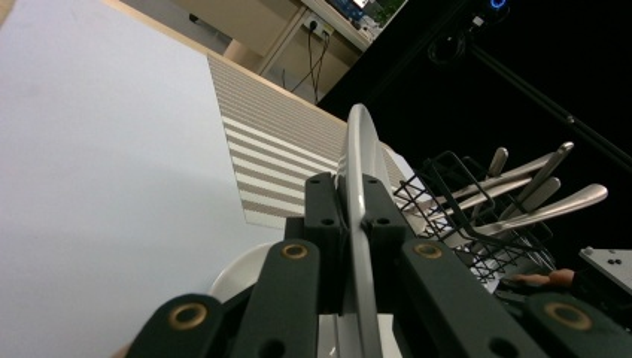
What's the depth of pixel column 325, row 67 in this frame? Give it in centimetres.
194.5 cm
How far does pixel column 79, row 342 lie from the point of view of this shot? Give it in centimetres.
14.8 cm
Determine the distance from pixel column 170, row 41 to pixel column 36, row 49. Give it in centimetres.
18.1 cm
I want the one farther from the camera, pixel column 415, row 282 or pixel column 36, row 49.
pixel column 36, row 49
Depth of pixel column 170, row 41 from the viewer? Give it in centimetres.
41.4 cm
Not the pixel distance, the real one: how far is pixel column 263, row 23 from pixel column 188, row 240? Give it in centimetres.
168.6 cm
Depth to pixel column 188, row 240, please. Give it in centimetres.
22.5 cm
